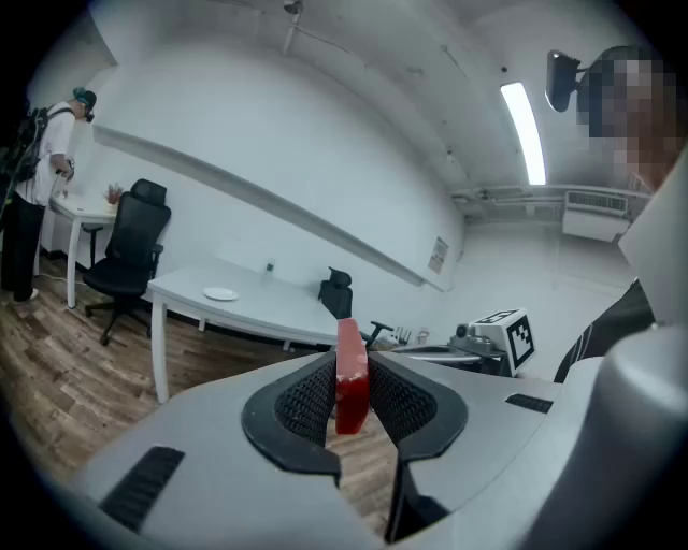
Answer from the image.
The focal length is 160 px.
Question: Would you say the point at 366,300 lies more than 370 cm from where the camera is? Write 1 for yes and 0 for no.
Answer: 0

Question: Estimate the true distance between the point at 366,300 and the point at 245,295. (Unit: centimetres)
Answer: about 158.7 cm

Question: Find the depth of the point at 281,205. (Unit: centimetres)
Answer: about 145.3 cm

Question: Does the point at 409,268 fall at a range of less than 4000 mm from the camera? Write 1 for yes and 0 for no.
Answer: 1

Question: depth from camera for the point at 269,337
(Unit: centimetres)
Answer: about 162.3 cm

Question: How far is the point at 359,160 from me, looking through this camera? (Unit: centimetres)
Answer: about 156.9 cm

